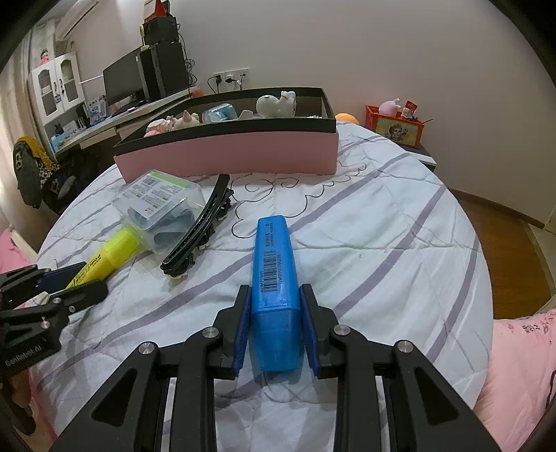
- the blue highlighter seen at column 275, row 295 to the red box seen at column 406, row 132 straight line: 49.1 inches.
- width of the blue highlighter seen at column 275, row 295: 0.9 inches.
